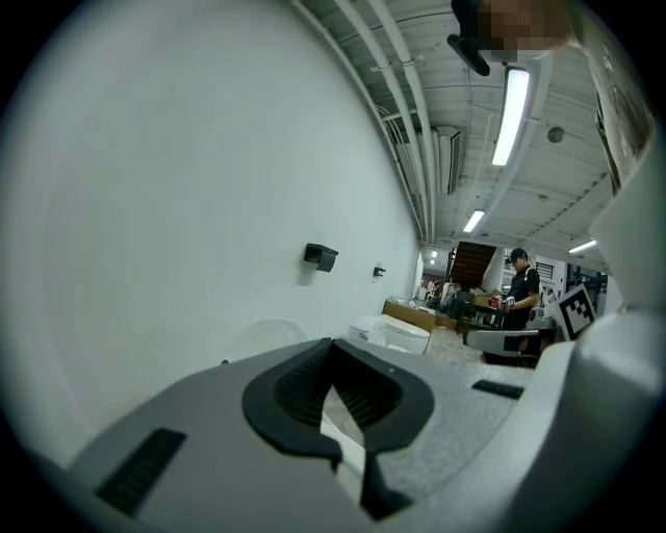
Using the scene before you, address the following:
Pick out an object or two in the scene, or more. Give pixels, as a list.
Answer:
- person (520, 293)

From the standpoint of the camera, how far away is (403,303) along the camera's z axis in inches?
92.61

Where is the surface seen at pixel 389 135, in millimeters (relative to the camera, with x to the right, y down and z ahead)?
(620, -1403, 1379)

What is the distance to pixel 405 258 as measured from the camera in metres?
3.098

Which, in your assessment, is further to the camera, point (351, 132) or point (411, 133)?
point (411, 133)

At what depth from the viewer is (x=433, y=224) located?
3.243 meters

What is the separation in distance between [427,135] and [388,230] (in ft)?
3.883

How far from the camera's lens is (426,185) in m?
2.111

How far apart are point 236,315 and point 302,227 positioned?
52.2 cm

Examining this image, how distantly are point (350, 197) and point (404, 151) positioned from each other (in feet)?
4.183

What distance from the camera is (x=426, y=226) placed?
3.478 meters

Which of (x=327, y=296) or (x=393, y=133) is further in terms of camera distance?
(x=393, y=133)

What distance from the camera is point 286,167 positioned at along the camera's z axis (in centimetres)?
64.8

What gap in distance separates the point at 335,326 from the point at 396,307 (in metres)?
1.398

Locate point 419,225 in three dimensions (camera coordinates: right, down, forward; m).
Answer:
(2.145, -0.962, 3.533)

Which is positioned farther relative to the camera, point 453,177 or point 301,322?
point 453,177

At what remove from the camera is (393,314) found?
2.264 meters

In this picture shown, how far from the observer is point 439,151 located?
1.466 m
